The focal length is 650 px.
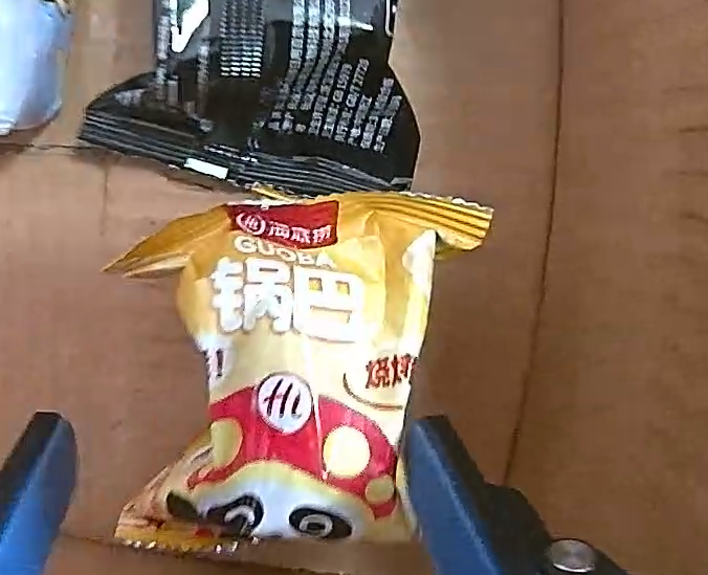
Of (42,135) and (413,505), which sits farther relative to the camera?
(42,135)

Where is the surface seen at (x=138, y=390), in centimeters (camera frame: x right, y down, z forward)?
(-5.6, 2.8, 16.3)

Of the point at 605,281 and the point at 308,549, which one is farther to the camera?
the point at 308,549

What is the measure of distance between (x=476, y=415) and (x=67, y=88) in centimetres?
13.8

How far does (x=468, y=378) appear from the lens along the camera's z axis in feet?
0.547

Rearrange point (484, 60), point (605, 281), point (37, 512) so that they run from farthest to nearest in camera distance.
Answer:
point (484, 60) > point (605, 281) > point (37, 512)

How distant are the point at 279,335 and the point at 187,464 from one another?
0.114 ft

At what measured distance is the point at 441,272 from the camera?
0.531 ft

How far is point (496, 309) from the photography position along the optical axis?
164 mm

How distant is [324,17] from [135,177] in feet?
0.214

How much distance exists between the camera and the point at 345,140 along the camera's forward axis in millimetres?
144

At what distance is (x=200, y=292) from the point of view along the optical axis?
4.63 inches

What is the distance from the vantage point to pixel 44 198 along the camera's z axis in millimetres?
155

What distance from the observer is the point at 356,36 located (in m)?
0.125

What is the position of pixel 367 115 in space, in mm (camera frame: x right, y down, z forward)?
(4, -38, 140)

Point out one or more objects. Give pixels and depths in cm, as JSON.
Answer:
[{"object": "cardboard box", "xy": [694, 73], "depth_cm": 9.8}, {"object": "yellow snack bag", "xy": [307, 377], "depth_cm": 11.8}]

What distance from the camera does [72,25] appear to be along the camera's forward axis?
0.143m

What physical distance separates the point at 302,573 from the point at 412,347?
0.304 ft
